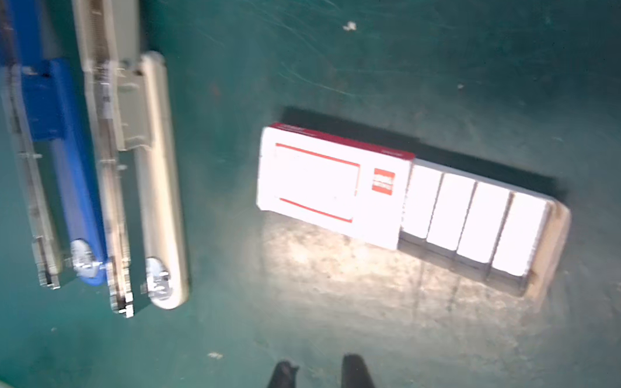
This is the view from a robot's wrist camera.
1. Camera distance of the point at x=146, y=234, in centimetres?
24.6 centimetres
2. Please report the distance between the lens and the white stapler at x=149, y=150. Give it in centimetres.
22.1 centimetres
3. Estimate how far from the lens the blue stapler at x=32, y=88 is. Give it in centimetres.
23.5 centimetres
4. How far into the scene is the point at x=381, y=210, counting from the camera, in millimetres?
166 millimetres
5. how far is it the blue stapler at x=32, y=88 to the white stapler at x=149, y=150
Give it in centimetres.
8.8 centimetres
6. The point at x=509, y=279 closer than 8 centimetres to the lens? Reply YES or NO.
NO
